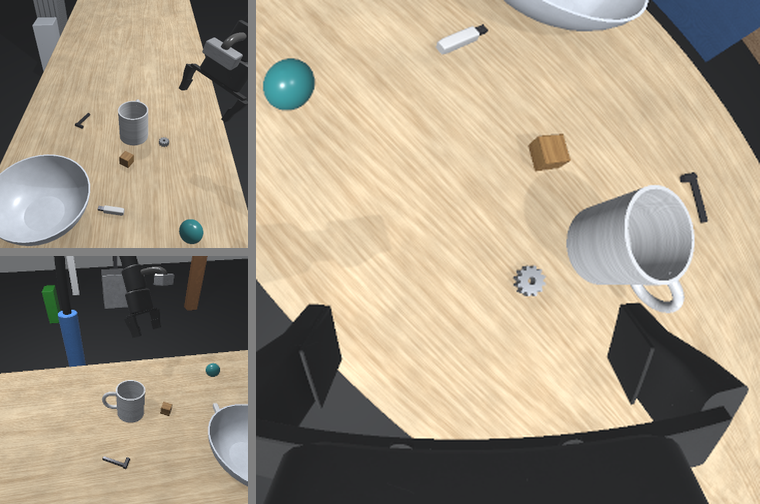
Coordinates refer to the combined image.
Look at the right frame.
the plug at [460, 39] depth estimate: 27.7 centimetres
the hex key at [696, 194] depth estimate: 35.9 centimetres
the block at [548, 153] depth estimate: 28.0 centimetres
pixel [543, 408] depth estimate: 28.8 centimetres
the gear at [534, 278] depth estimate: 28.3 centimetres
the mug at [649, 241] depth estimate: 29.8 centimetres
